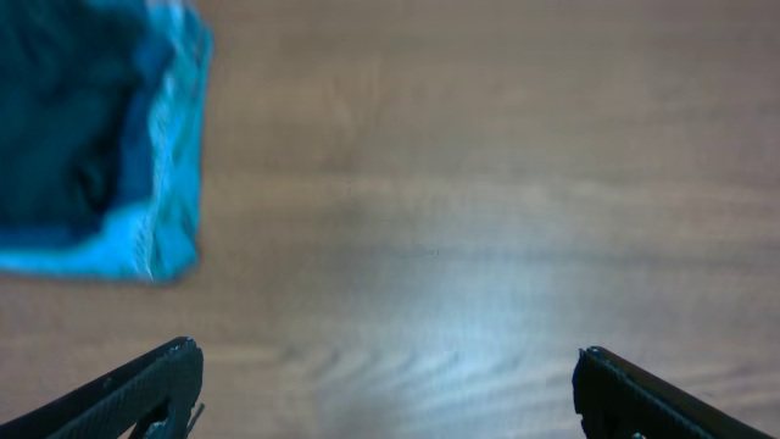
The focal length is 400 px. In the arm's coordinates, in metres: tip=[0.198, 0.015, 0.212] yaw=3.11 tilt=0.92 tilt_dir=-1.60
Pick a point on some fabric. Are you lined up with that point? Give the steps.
Fabric: at (141, 249)
Spot straight below the gripper: (388, 398)
Error right in the picture ≈ -0.200 m
Error up in the picture ≈ 0.106 m
Picture right, in the arm's axes = (cos(yaw), sin(yaw)) = (cos(3.11), sin(3.11)) = (-1.000, 0.032)
Picture up, in the arm's axes = (-sin(yaw), cos(yaw)) = (-0.032, -1.000)
Move = error right × picture right + error up × picture up = -0.200 × (-1.000, 0.032) + 0.106 × (-0.032, -1.000) = (0.197, -0.112) m
New position = tip + move = (0.198, 0.015) + (0.197, -0.112) = (0.395, -0.097) m
Distance to move = √(0.197² + (-0.112)²) = 0.227 m
Lined up (within 0.02 m)? 0.227 ≥ 0.02, so no
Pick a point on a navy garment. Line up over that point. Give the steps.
Navy garment: at (61, 235)
Spot straight below the gripper: (388, 398)
Error right in the picture ≈ -0.258 m
Error up in the picture ≈ 0.110 m
Picture right, in the arm's axes = (cos(yaw), sin(yaw)) = (cos(3.11), sin(3.11)) = (-1.000, 0.032)
Picture up, in the arm's axes = (-sin(yaw), cos(yaw)) = (-0.032, -1.000)
Move = error right × picture right + error up × picture up = -0.258 × (-1.000, 0.032) + 0.110 × (-0.032, -1.000) = (0.254, -0.118) m
New position = tip + move = (0.198, 0.015) + (0.254, -0.118) = (0.452, -0.103) m
Distance to move = √(0.254² + (-0.118)²) = 0.280 m
Lined up already (within 0.02 m)? 0.280 ≥ 0.02, so no
